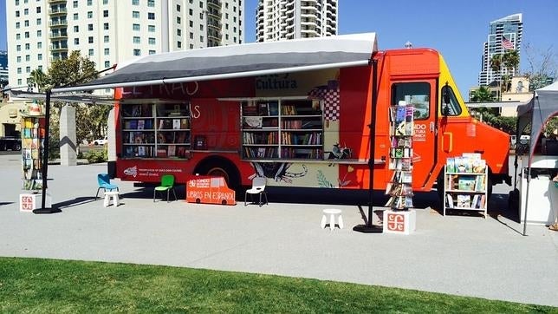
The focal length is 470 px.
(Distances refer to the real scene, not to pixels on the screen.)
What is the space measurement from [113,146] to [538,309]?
1115 centimetres

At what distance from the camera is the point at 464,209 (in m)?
9.59

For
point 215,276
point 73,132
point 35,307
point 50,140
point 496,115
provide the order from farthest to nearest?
point 496,115, point 50,140, point 73,132, point 215,276, point 35,307

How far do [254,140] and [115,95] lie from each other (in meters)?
4.01

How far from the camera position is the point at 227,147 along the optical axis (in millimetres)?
11312

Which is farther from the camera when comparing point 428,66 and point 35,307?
point 428,66

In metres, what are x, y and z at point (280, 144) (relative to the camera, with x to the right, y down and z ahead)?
(0.03, -0.30, 11.16)

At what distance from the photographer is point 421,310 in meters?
4.28

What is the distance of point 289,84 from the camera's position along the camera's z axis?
10.8 meters

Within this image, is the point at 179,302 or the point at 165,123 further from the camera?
the point at 165,123

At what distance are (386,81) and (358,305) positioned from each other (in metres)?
6.51

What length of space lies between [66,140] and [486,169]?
862 inches

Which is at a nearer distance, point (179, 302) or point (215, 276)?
point (179, 302)

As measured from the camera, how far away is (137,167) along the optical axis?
12.0 m

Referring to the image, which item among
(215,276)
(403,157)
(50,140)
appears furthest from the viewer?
(50,140)

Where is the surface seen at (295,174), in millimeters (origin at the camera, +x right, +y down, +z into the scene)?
(363, 402, 10750)

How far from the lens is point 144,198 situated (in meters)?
12.4

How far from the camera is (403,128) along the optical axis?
784 cm

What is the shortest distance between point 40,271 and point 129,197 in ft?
23.5

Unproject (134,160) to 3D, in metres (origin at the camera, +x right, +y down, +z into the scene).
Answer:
(-3.65, 0.08, 12.01)

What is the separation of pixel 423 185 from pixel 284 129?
132 inches

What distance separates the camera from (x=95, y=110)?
105 feet

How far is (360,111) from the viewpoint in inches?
404
